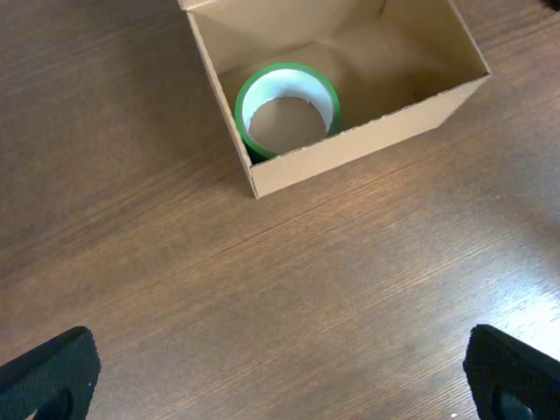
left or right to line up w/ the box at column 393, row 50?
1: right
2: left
1

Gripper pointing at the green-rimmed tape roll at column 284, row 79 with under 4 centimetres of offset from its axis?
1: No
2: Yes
2

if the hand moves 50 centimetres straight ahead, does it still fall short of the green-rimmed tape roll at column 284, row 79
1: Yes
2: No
2

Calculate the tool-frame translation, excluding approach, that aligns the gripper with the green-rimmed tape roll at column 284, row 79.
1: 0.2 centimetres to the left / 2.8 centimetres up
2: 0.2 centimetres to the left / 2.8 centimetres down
1

